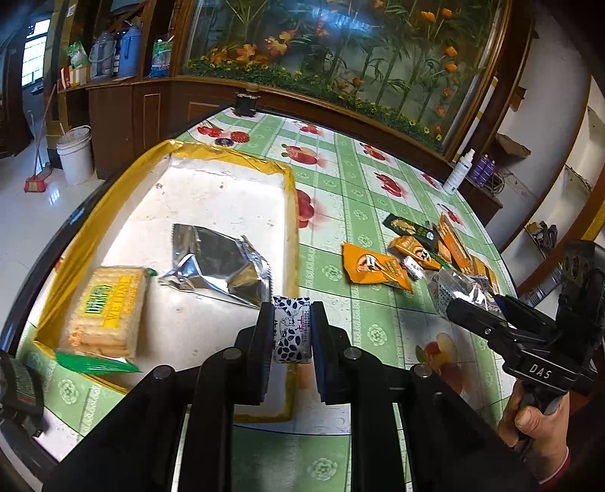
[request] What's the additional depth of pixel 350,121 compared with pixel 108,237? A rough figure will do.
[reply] 0.96 meters
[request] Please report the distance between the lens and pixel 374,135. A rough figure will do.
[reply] 1.18 meters
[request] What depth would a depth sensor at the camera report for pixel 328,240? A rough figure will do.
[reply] 0.28 meters
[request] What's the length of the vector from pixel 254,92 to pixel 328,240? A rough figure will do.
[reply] 0.49 meters
